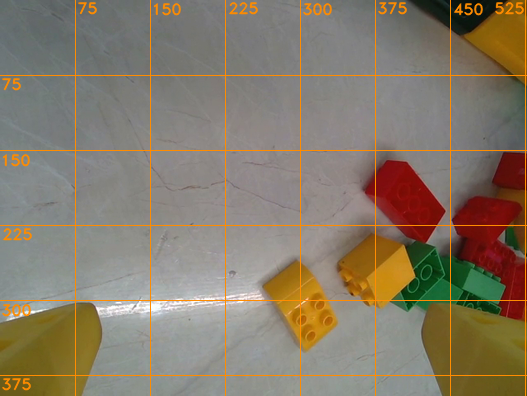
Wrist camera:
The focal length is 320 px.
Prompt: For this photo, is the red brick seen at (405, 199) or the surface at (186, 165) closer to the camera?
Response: surface at (186, 165)

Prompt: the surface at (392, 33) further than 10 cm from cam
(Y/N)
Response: Y

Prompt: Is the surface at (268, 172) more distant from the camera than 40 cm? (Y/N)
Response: N

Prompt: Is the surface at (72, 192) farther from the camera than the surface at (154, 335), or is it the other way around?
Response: surface at (154, 335)

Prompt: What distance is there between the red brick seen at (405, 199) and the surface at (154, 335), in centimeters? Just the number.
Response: 19.4

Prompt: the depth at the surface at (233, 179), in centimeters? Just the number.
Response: 19.9

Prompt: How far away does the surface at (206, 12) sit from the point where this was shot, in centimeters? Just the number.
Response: 17.6

